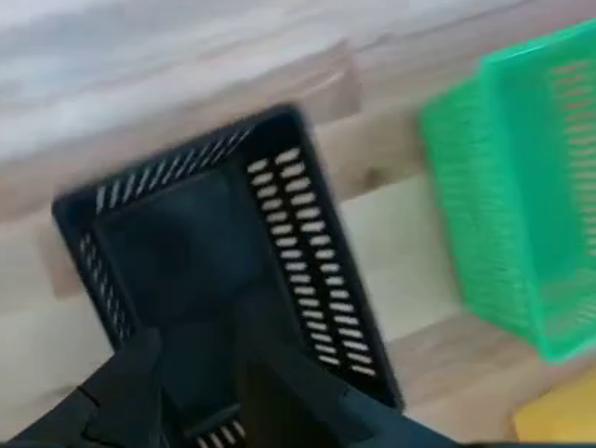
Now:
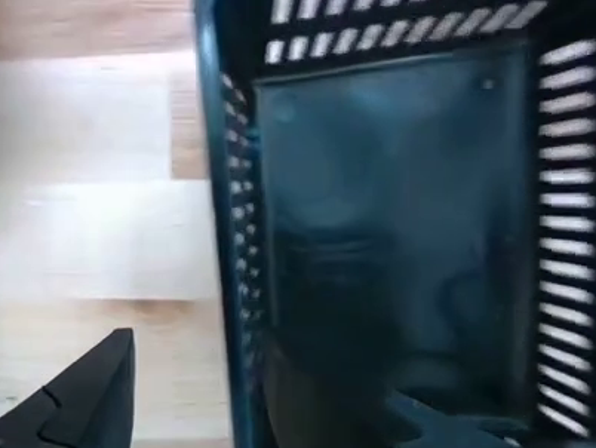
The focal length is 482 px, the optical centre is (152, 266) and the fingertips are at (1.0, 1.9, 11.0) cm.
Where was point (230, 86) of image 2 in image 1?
[80, 233]
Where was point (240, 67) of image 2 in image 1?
[84, 222]
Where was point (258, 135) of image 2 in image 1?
[104, 251]
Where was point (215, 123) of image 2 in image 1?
[80, 259]
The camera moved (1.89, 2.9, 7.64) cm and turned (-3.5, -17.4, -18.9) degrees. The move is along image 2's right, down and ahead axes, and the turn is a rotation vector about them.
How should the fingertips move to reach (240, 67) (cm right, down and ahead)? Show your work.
Match in image 1: (84, 222)
Lens distortion: small
Without the rotation = (84, 222) rotated by (3.5, 17.4, 18.9) degrees = (252, 196)
Shift in y = 196 - 67 = 129 px
Pixels from centre = 196 - 266 = -70 px
Depth = (focal length * move down - pixels from centre * move ahead) / shift = (482 * 2.9 - (-70) * 7.64) / 129 = (1397.8 - (-534.8)) / 129 = 1932.6 / 129 = 15.0 cm
Right of the camera = (x - centre x) * depth / focal length = (240 - 152) * 15.0 / 482 = 2.7 cm
Down from the camera = (y - centre y) * depth / focal length = (67 - 266) * 15.0 / 482 = -6.2 cm
Offset = (right, down, depth) - fingertips = (2.7, -6.2, 15.0) - (1.0, 1.9, 11.0) = (1.7, -8.1, 4.0) cm
Is that point where the fingertips would close? no
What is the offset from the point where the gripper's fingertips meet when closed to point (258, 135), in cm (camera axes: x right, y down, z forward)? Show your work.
Match in image 1: (104, 251)
Lens distortion: small
Without the rotation = (104, 251) rotated by (3.5, 17.4, 18.9) degrees = (262, 231)
Shift in y = 231 - 135 = 96 px
Pixels from centre = 231 - 266 = -35 px
Depth = (focal length * move down - pixels from centre * move ahead) / shift = (482 * 2.9 - (-35) * 7.64) / 96 = (1397.8 - (-267.4)) / 96 = 1665.2 / 96 = 17.3 cm
Right of the camera = (x - centre x) * depth / focal length = (258 - 152) * 17.3 / 482 = 3.8 cm
Down from the camera = (y - centre y) * depth / focal length = (135 - 266) * 17.3 / 482 = -4.7 cm
Offset = (right, down, depth) - fingertips = (3.8, -4.7, 17.3) - (1.0, 1.9, 11.0) = (2.8, -6.6, 6.3) cm
Is that point where the fingertips would close? no
